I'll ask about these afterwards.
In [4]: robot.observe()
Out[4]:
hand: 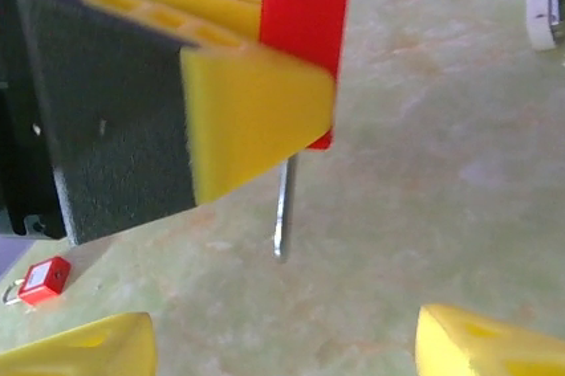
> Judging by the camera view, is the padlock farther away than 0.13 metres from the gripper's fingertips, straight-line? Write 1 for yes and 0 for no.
0
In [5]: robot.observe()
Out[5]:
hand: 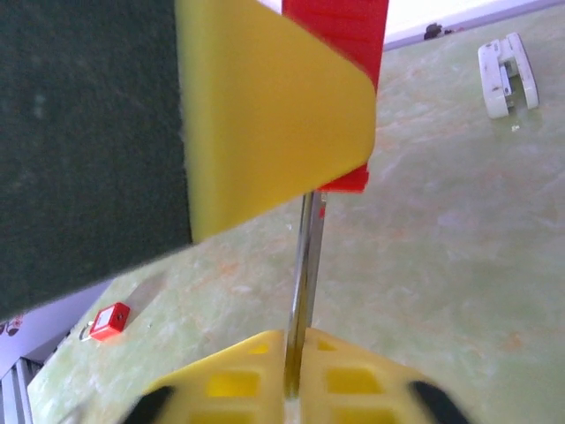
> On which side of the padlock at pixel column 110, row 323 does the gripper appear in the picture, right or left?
right
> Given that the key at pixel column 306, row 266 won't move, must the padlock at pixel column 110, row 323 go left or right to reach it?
right
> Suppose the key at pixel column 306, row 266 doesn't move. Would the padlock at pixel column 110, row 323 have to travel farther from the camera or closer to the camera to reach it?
closer
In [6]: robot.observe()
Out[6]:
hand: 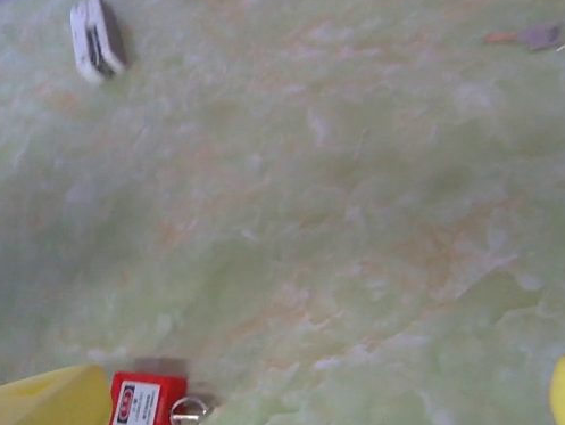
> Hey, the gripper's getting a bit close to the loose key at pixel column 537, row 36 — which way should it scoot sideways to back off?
left
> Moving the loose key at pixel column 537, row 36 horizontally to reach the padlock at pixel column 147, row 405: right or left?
left
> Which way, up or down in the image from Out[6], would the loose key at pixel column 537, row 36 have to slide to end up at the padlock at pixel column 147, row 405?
down
